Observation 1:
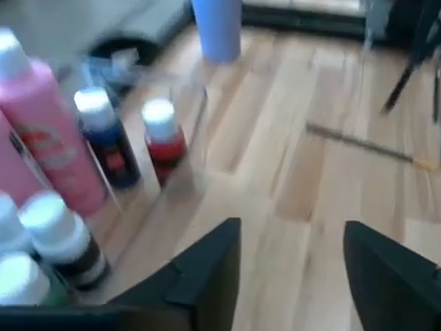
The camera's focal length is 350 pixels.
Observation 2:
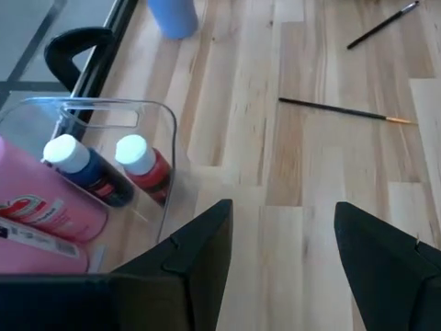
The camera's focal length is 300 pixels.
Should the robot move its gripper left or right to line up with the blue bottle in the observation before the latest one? Left
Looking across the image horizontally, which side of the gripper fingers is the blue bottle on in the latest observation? Left
